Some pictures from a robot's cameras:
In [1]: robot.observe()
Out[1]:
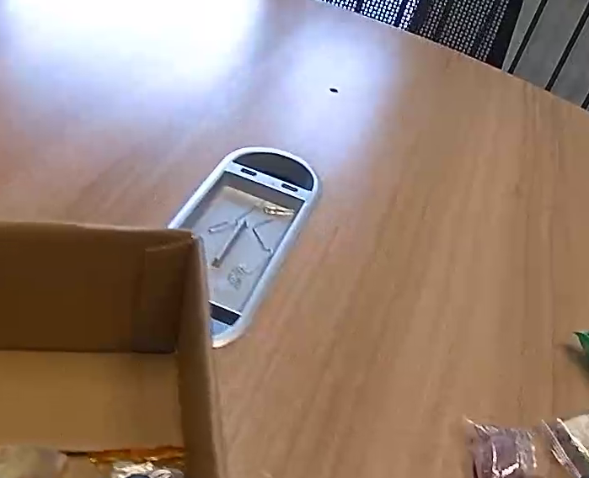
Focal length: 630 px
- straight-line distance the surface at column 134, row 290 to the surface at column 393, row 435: 18 centimetres.
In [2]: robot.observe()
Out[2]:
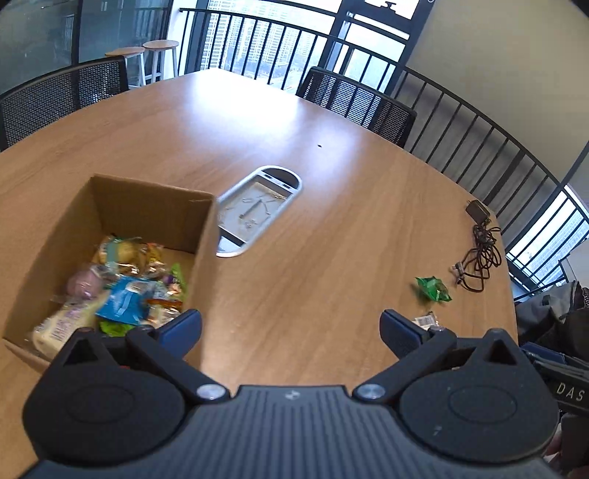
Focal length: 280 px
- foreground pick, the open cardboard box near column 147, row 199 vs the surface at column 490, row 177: The open cardboard box near column 147, row 199.
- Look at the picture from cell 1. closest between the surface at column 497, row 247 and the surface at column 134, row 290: The surface at column 134, row 290.
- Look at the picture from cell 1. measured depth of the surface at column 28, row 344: 35 centimetres.
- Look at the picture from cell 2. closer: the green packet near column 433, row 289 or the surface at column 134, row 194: The surface at column 134, row 194.
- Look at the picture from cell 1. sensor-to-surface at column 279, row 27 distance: 82 centimetres.
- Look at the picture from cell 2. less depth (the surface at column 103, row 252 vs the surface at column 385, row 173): The surface at column 103, row 252.
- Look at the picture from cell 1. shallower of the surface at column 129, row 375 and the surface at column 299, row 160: The surface at column 129, row 375.
